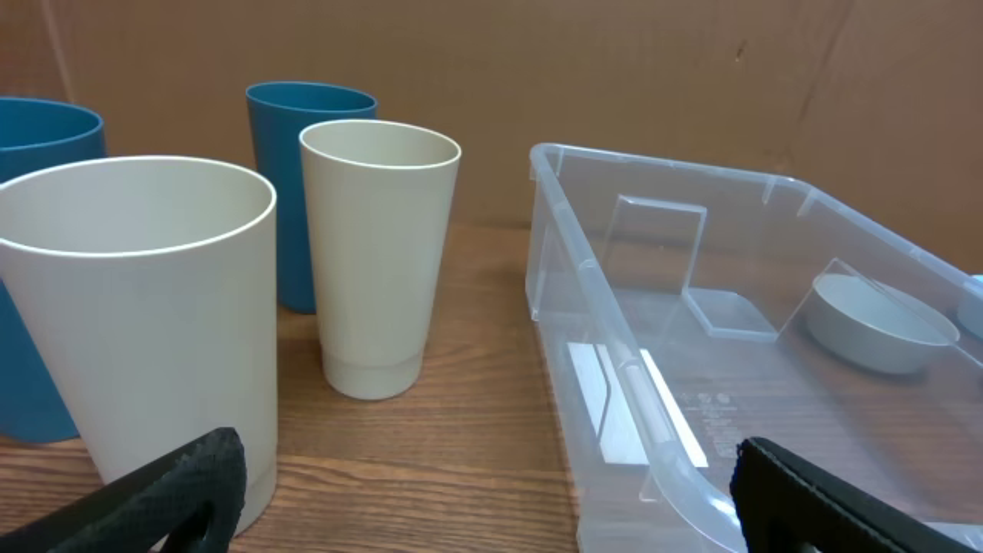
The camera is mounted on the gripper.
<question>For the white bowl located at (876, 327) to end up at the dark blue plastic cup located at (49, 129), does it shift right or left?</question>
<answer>Left</answer>
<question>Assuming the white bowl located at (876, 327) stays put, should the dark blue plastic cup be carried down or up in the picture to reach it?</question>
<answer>Down</answer>
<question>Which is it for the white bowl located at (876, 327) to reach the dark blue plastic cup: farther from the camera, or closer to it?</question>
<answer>Closer</answer>
